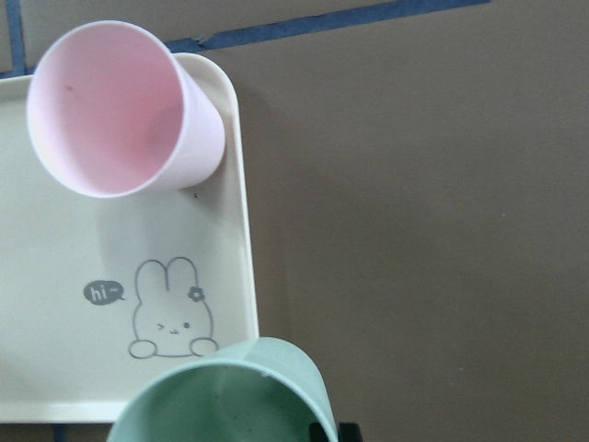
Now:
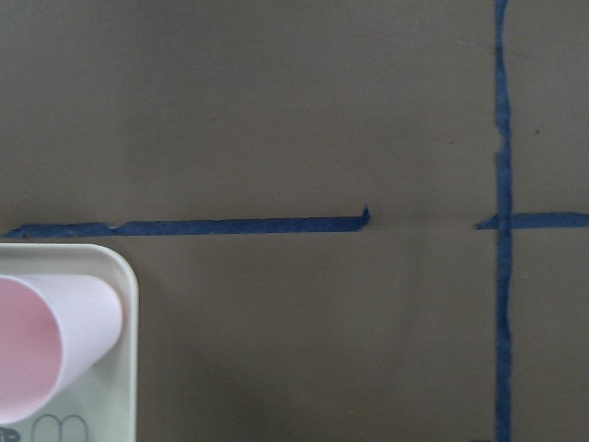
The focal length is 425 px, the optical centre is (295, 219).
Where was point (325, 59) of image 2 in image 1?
out of view
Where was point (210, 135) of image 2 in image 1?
out of view
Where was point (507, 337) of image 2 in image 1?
out of view
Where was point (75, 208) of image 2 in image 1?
[157, 28]
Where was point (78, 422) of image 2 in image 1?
[184, 264]
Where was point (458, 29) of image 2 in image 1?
out of view
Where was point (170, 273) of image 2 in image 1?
[271, 84]
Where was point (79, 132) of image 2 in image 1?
out of view
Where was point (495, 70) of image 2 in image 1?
out of view
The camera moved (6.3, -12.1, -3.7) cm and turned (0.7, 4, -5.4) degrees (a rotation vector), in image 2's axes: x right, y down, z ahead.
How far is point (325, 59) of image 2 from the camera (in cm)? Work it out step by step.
In image 1: out of view, so can't triangulate
Depth by eye ≈ 29.2 cm
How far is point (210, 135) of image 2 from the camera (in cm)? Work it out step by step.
In image 1: out of view, so can't triangulate
Depth by eye ≈ 29.9 cm
